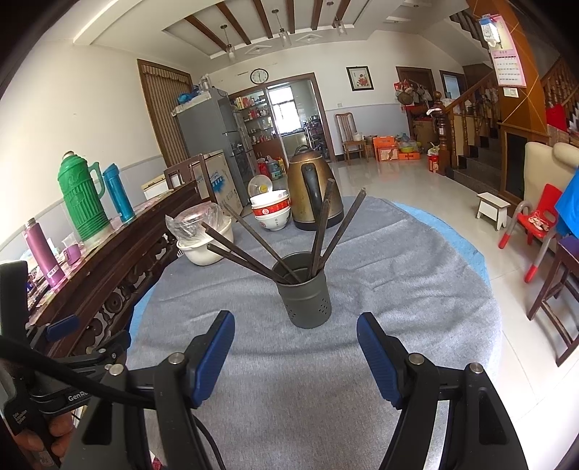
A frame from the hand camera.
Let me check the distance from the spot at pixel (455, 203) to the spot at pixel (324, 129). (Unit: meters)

approximately 3.292m

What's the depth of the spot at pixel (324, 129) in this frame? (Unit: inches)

approximately 161.7in

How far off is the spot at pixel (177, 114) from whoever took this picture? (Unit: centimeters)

approximately 233.5cm

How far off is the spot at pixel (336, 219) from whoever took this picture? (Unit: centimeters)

approximately 62.3cm

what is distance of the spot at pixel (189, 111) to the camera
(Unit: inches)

approximately 91.7in

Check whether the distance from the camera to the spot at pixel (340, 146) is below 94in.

no

